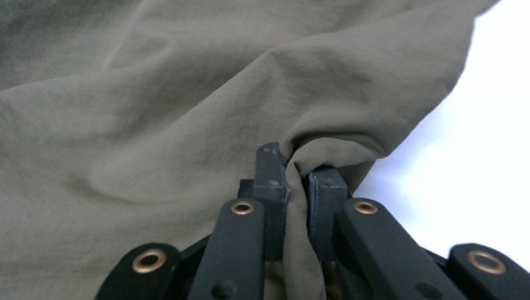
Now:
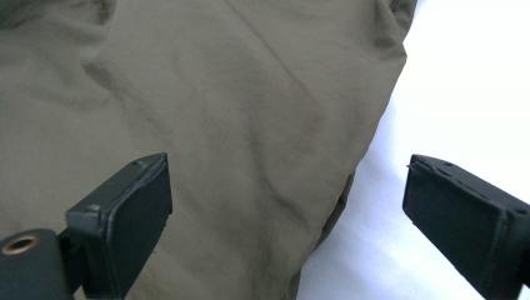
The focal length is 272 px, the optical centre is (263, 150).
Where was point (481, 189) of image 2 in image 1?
on the gripper
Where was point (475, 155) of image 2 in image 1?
out of view
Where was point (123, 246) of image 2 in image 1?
on the gripper
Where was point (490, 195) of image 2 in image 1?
on the gripper
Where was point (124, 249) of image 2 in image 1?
on the gripper
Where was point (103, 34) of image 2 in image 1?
out of view
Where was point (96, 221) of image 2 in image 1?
on the gripper
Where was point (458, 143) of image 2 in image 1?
out of view
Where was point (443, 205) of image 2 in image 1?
on the gripper
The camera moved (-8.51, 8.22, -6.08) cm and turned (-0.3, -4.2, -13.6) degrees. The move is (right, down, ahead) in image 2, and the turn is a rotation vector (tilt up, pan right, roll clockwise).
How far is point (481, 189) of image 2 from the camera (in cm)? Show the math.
Match in image 1: it moves with the camera, so can't triangulate
Depth by eye: about 7.1 cm
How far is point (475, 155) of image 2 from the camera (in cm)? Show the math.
Match in image 1: out of view, so can't triangulate
Depth by eye: about 16.8 cm
